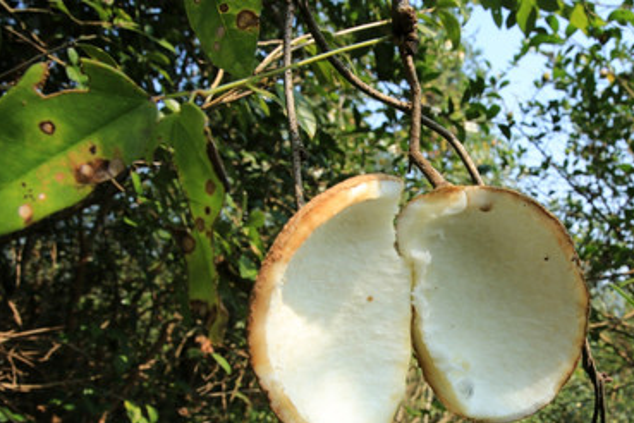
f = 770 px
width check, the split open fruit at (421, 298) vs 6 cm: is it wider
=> Yep
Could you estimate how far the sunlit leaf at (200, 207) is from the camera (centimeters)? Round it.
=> About 25 cm from the camera.
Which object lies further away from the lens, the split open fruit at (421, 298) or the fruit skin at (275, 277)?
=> It's the split open fruit.
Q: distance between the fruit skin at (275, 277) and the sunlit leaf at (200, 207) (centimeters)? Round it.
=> About 4 cm.
